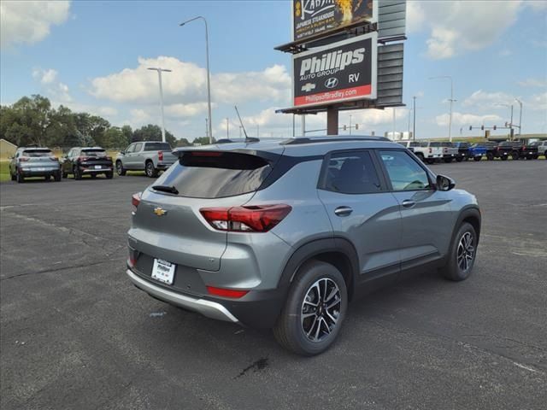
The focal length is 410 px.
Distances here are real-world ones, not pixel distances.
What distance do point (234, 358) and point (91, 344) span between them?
1.30m

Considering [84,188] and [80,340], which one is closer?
[80,340]

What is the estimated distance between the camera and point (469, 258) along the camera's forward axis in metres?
5.03

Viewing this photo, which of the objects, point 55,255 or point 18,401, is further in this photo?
point 55,255

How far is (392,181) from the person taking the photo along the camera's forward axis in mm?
3982

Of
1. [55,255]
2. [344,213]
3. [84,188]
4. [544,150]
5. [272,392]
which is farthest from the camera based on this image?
[544,150]

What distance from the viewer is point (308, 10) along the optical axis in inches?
1212

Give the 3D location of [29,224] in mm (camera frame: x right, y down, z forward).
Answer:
(-5372, 423, 9062)

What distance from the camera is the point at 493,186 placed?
16125 millimetres

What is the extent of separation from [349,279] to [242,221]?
120 cm

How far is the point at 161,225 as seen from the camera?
3.32m

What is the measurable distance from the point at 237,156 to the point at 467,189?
1433 cm

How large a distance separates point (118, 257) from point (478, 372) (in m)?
5.01

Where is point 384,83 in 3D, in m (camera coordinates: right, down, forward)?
(7.65, -8.42, 28.45)

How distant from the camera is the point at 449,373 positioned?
9.65ft

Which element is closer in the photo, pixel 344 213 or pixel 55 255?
pixel 344 213

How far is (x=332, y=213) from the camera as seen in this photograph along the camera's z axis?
10.6ft

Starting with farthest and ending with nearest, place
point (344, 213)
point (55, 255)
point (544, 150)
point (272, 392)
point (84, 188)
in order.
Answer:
point (544, 150) → point (84, 188) → point (55, 255) → point (344, 213) → point (272, 392)

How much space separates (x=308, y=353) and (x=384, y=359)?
1.89 feet

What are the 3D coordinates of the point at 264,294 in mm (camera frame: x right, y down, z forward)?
(-62, 621, 2861)

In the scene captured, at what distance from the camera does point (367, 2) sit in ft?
88.9

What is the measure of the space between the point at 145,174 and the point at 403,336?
948 inches

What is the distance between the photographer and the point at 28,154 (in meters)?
21.1
